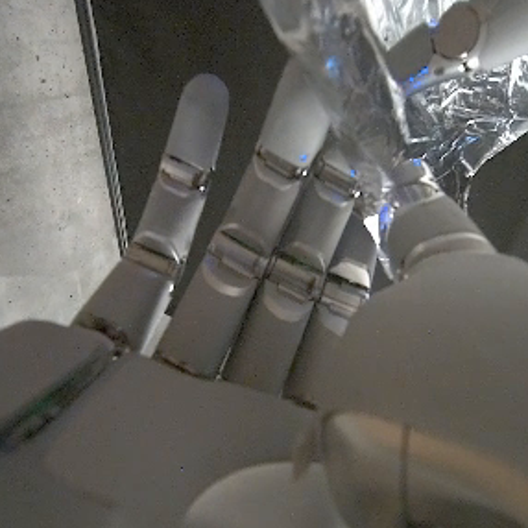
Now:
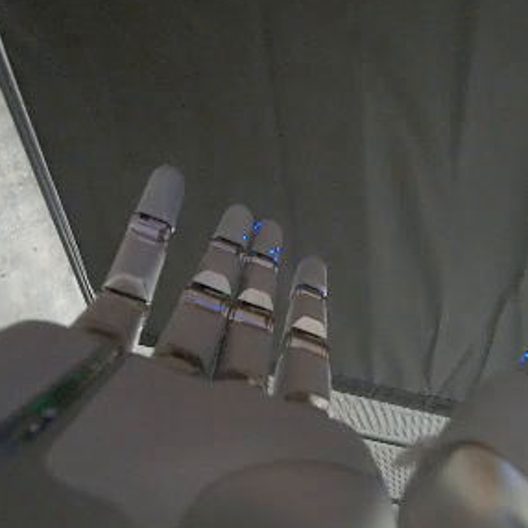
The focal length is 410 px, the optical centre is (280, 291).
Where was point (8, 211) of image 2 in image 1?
[73, 176]
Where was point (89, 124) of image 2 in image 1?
[154, 131]
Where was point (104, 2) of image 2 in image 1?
[185, 47]
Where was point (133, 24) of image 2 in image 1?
[205, 70]
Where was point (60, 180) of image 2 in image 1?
[121, 165]
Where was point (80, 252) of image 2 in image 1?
[126, 225]
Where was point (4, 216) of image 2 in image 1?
[70, 180]
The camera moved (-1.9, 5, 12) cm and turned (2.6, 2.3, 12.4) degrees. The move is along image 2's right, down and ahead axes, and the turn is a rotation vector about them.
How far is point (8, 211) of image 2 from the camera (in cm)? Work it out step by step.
Same point in image 1: (73, 176)
Lens distortion: small, but non-square pixels can throw off triangulation
Depth ≈ 71.6 cm
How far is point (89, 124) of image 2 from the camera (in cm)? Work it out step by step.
Same point in image 1: (154, 131)
Lens distortion: small, but non-square pixels can throw off triangulation
Depth ≈ 55.7 cm
